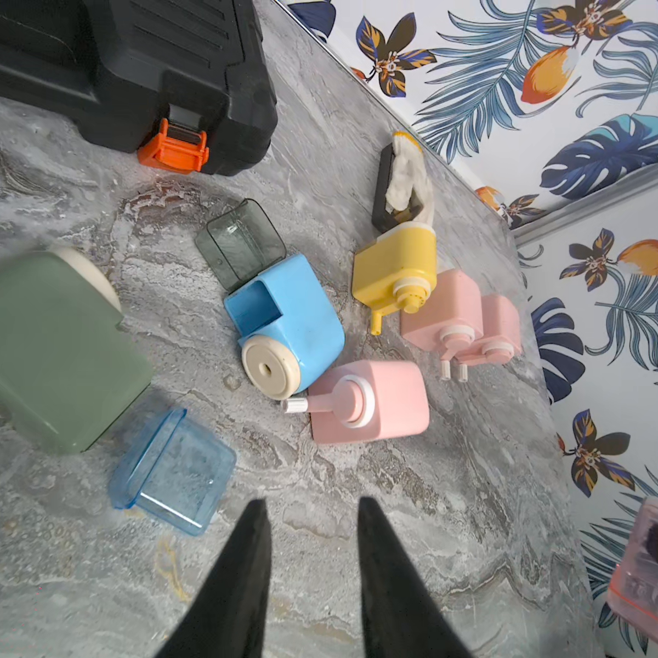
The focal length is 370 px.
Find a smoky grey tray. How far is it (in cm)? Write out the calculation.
Pixel: (239, 245)
Endpoints: (207, 265), (272, 224)
Size in pixels = sqrt((272 - 207)**2 + (265 - 224)**2) = 77 px
Actual size ~ 6.2 cm
Distance from the camera = focal length * actual size / size in pixels = 370 * 6.2 / 77 = 29.8 cm
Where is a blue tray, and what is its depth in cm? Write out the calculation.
Pixel: (172, 473)
Endpoints: (128, 447), (223, 494)
Size in pixels = sqrt((223 - 128)**2 + (494 - 447)**2) = 106 px
Actual size ~ 6.0 cm
Distance from the camera = focal length * actual size / size in pixels = 370 * 6.0 / 106 = 20.9 cm
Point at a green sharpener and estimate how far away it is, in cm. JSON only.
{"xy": [35, 347], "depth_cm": 15.7}
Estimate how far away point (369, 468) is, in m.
0.337
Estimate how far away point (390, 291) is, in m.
0.364
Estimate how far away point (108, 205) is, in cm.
25.2
